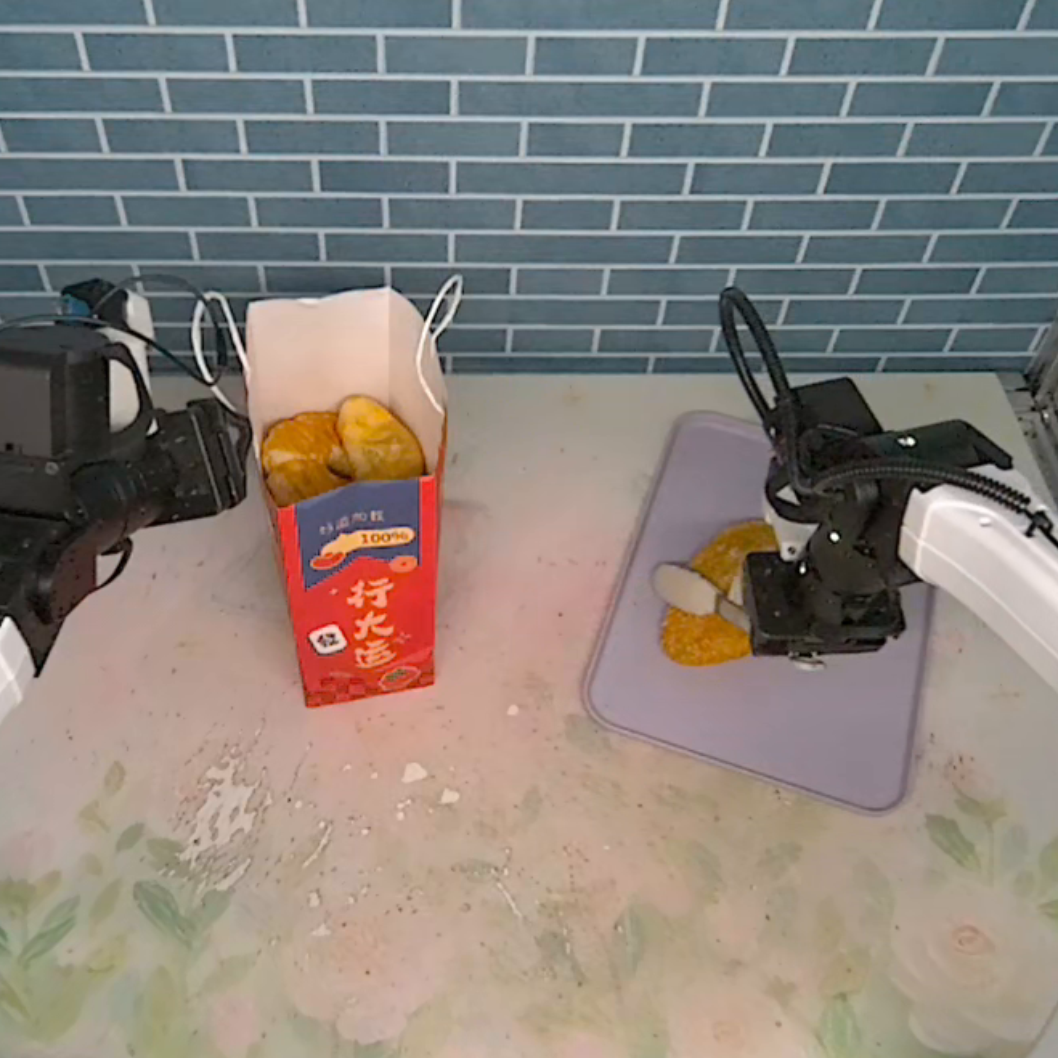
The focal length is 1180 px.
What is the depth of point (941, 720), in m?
0.983
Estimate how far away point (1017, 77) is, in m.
1.020
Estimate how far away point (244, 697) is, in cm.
100.8
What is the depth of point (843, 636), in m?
0.805
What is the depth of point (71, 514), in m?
0.588
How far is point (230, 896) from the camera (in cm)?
89.4
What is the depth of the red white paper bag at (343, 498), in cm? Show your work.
Real span ~ 33.1 cm
Endpoints: (327, 294), (359, 701)
Span in pixels = sqrt((359 - 327)**2 + (701 - 294)**2) = 408 px
Distance = focal length * real span / span in pixels = 1180 * 33.1 / 408 = 95.7 cm
